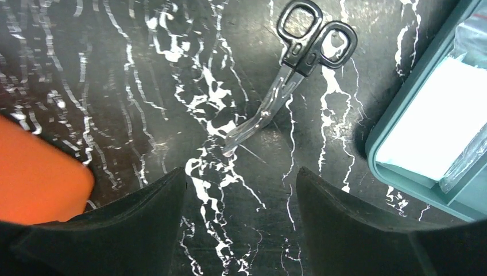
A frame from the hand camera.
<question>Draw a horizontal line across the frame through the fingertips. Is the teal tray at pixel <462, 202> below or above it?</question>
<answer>Below.</answer>
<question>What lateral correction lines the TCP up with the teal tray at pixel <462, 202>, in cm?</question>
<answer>18.6 centimeters to the right.</answer>
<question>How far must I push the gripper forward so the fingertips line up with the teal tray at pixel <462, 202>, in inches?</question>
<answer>Roughly 0.4 inches.</answer>
